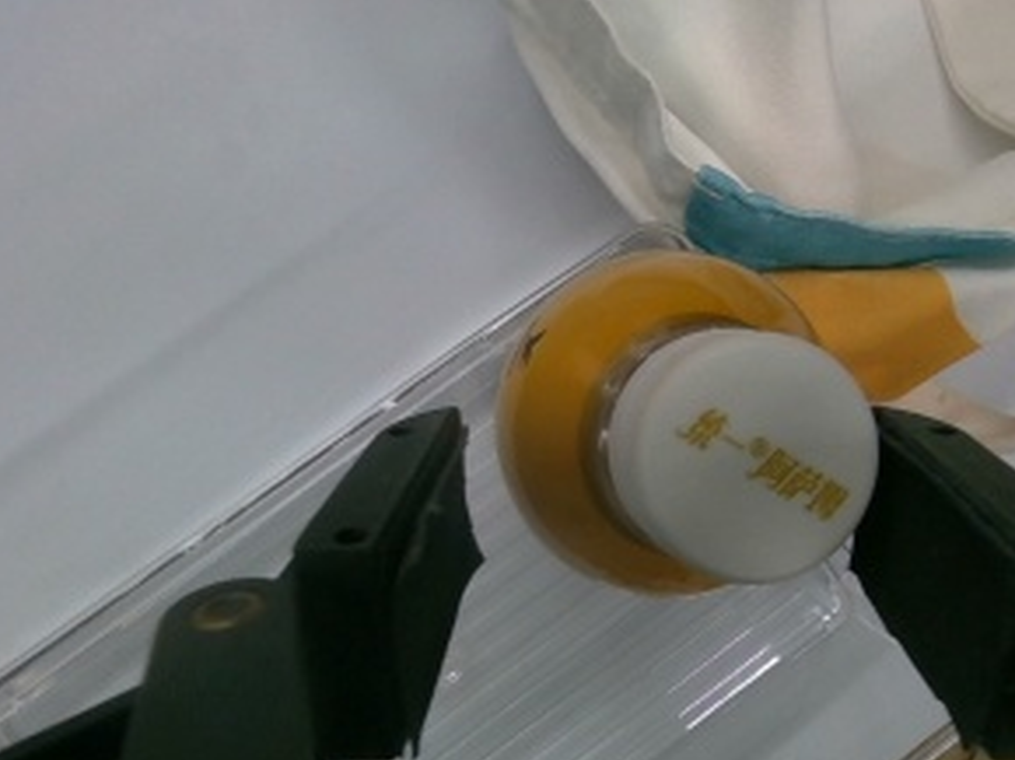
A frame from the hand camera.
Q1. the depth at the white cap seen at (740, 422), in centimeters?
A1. 7.3 cm

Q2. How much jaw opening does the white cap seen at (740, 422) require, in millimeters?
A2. 27 mm

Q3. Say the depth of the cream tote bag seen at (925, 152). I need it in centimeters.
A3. 26.2 cm

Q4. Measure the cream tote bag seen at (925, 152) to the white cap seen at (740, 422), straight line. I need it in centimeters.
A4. 23.4 cm

